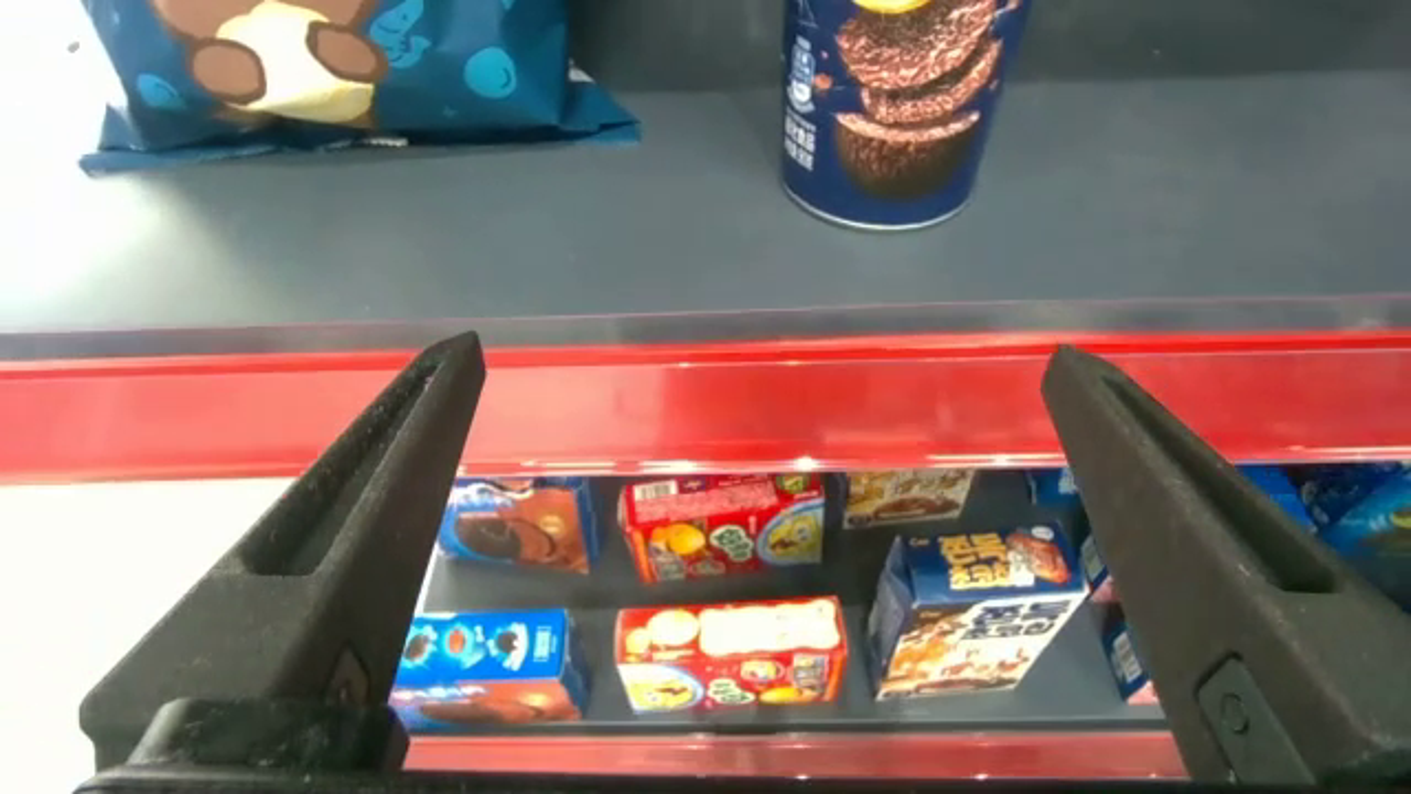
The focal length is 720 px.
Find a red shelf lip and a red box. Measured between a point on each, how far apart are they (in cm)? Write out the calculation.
Red shelf lip: at (860, 400), depth ≈ 21.0 cm
Red box: at (752, 651), depth ≈ 46.4 cm
Difference in the image plane ≈ 16.2 cm
Depth difference = 46.4 - 21.0 = 25.4 cm
Total distance = √(difference in the image plane² + depth difference²) = √(16.2² + 25.4²) = 30.1 cm
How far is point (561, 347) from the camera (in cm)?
20.9
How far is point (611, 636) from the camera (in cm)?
55.3
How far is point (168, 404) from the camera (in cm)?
21.5
